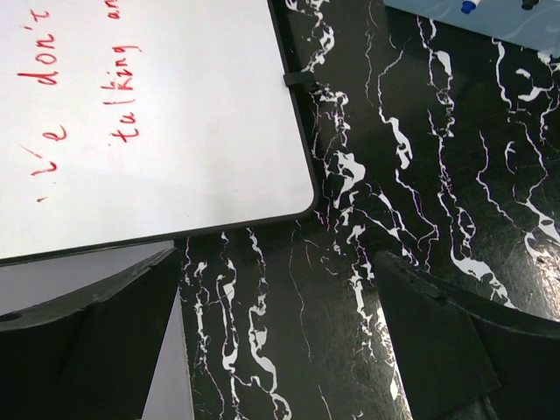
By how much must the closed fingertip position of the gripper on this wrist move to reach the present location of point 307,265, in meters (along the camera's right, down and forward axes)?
(0.029, 0.034, 0.199)

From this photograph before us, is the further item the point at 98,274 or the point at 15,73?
the point at 98,274

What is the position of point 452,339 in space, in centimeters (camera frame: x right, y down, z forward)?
(4.2, 3.1, 8.3)

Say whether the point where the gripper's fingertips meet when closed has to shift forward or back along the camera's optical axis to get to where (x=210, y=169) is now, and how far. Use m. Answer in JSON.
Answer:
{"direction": "forward", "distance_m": 0.160}

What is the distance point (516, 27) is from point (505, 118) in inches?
2.78

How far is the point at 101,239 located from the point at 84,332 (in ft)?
0.721

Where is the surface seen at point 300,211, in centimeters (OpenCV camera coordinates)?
(1.8, -0.2, 31.4)

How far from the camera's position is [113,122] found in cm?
30.5

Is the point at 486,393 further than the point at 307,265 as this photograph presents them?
No

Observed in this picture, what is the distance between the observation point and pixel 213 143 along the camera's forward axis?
1.041ft

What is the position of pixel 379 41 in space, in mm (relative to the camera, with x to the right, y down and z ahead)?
(100, -175, 345)

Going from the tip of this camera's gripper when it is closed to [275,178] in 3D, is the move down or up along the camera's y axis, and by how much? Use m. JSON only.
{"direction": "up", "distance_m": 0.051}

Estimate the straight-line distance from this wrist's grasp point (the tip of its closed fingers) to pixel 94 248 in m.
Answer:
0.193

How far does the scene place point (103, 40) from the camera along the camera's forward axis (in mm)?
328

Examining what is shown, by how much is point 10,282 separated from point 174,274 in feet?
0.802

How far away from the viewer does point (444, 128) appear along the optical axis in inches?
12.11

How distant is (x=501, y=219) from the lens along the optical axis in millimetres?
279

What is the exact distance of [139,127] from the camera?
12.14 inches

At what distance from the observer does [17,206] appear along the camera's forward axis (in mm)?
270

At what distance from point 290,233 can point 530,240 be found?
21.1 cm

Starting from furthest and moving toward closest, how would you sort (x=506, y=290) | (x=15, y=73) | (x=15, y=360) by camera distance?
(x=15, y=73) → (x=506, y=290) → (x=15, y=360)

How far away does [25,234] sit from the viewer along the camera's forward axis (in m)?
0.265

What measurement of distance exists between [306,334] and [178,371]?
173mm

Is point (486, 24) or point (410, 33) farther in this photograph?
point (410, 33)

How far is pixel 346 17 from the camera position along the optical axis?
0.364 meters

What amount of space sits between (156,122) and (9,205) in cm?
13.5

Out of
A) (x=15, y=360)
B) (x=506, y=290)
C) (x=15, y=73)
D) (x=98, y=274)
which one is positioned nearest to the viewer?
(x=15, y=360)
